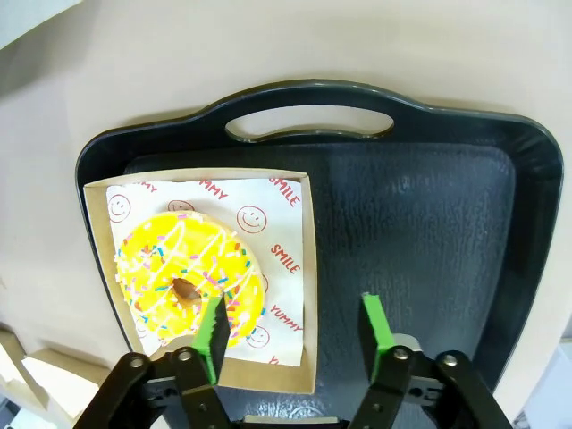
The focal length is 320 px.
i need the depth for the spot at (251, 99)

roughly 136 millimetres

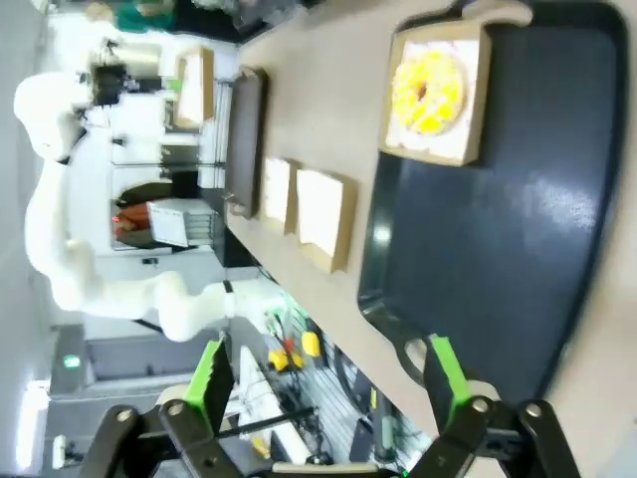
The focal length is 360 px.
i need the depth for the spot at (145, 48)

roughly 3329 millimetres

